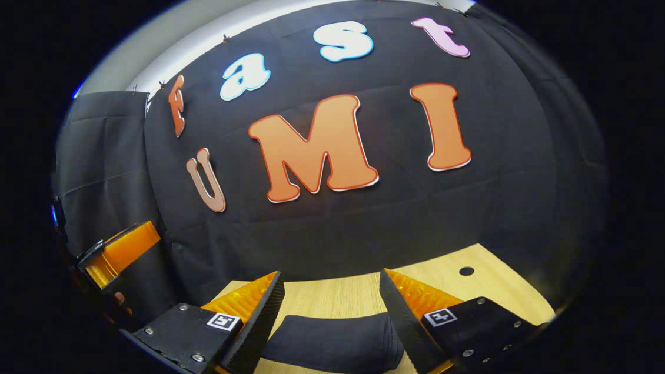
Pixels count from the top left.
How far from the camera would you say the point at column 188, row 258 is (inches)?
27.7 inches
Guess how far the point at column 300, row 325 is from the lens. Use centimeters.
38.0 centimeters
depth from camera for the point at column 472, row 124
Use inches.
16.8 inches
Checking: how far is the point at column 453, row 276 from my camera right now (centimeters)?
43.9 centimeters
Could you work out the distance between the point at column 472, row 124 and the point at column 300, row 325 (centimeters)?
83.7 centimeters
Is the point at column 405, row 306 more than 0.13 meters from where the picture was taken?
nope
